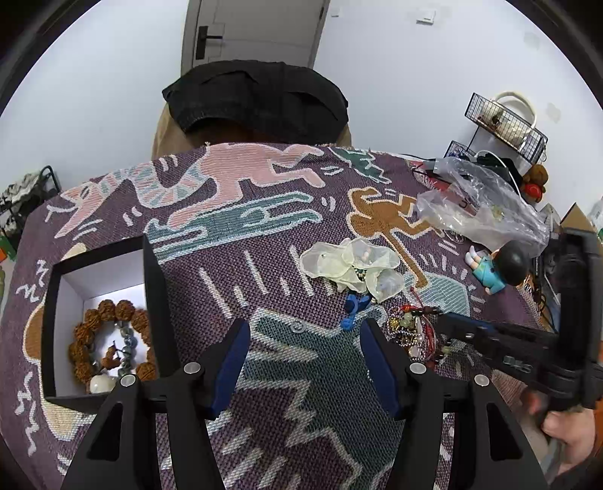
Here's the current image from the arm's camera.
<question>depth from camera for the point at (358, 458)
[A] 29 mm [B] 60 mm [C] 14 mm [D] 124 mm</question>
<answer>[D] 124 mm</answer>
<question>What's the z-distance of the point at (227, 320) from the camera?
[A] 88 mm [B] 182 mm [C] 42 mm [D] 379 mm</question>
<answer>[B] 182 mm</answer>
<question>What depth would a depth sensor at the camera report for the point at (363, 271)?
[A] 209 mm [B] 715 mm [C] 475 mm [D] 315 mm</question>
<answer>[A] 209 mm</answer>
<question>What is the depth value of the point at (370, 314)?
[A] 212 mm [B] 910 mm [C] 439 mm [D] 1887 mm</question>
<answer>[A] 212 mm</answer>
<question>How far from the camera would you say the point at (481, 256) is?
[A] 293 mm [B] 574 mm</question>
<answer>[A] 293 mm</answer>
<question>Report the point-to-point distance between the point at (481, 256) and the point at (227, 320).
[A] 186 mm [B] 1475 mm [C] 740 mm [D] 371 mm</question>
<answer>[D] 371 mm</answer>
<question>What is the Euclidean distance between the point at (161, 417) and the point at (487, 273)?
[A] 857 mm [B] 410 mm</question>
<answer>[B] 410 mm</answer>
